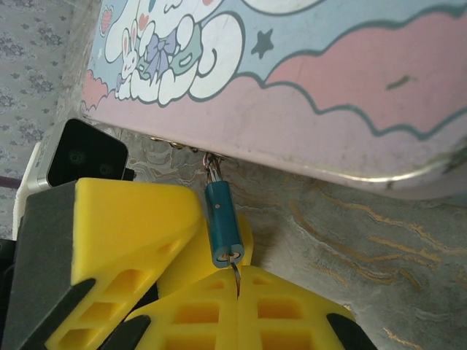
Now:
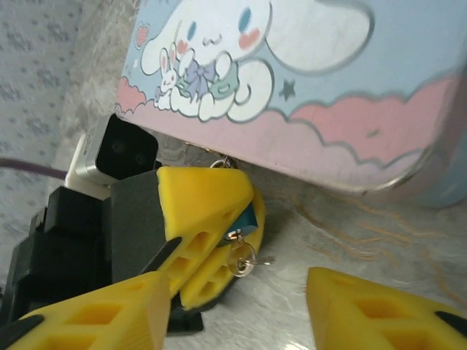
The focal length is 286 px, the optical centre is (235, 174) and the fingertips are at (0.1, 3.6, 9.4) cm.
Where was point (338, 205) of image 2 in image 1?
[344, 214]
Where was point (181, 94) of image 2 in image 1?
[141, 77]
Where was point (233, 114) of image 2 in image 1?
[196, 90]
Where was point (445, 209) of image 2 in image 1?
out of view
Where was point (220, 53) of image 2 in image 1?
[182, 17]
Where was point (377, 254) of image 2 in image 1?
[395, 276]
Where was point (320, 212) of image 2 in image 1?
[322, 222]
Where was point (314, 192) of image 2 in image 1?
[315, 196]
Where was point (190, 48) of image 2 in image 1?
[151, 21]
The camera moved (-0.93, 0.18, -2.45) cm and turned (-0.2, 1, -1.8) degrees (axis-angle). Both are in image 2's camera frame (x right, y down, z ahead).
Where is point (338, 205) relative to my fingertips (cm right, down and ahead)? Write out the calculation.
In image 1: (344, 214)
Lens distortion: small
Corrected for the turn = (344, 214) rotated by (0.2, -1, 1.8) degrees = (337, 216)
Disparity in y = 216 - 205 = 11 px
Pixels from centre = 216 - 174 = 42 px
Depth = (focal length * move down - pixels from centre * move ahead) / disparity = (286 * 0.18 - 42 * (-2.45)) / 11 = (51.48 - (-102.9)) / 11 = 154.38 / 11 = 14.0 cm
Right of the camera = (x - centre x) * depth / focal length = (338 - 235) * 14.0 / 286 = 5.0 cm
Down from the camera = (y - centre y) * depth / focal length = (205 - 174) * 14.0 / 286 = 1.5 cm
From the fingertips = (right, down, depth) - fingertips = (5.0, 1.5, 14.0) - (0.1, 3.6, 9.4) = (4.9, -2.1, 4.6) cm
Between the fingers? no
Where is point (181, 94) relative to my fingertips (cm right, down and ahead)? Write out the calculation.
In image 1: (141, 77)
Lens distortion: small
Corrected for the turn = (141, 77) rotated by (0.2, -1, 1.8) degrees = (138, 72)
Disparity in x = 138 - 181 = -43 px
Pixels from centre = 138 - 235 = -97 px
Depth = (focal length * move right - pixels from centre * move ahead) / disparity = (286 * (-0.93) - (-97) * (-2.45)) / (-43) = (-265.98 - 237.65) / (-43) = -503.63 / (-43) = 11.7 cm
Right of the camera = (x - centre x) * depth / focal length = (181 - 235) * 11.7 / 286 = -2.2 cm
Down from the camera = (y - centre y) * depth / focal length = (94 - 174) * 11.7 / 286 = -3.3 cm
From the fingertips = (right, down, depth) - fingertips = (-2.2, -3.3, 11.7) - (0.1, 3.6, 9.4) = (-2.3, -6.9, 2.3) cm
Between the fingers? no
